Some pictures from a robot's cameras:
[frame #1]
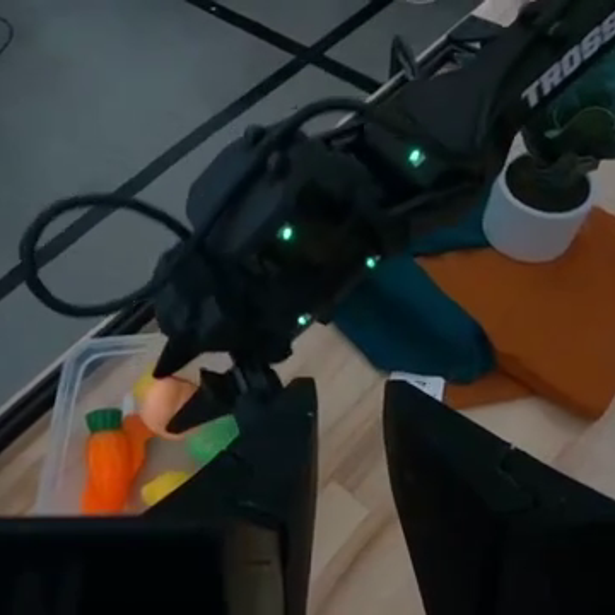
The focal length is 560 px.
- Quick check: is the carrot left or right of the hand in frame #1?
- Left.
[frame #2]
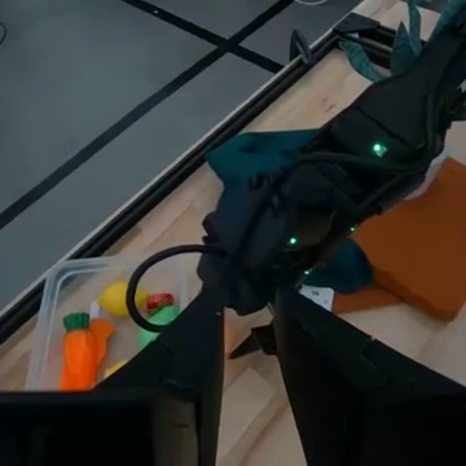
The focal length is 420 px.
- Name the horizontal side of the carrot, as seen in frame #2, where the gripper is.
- Right.
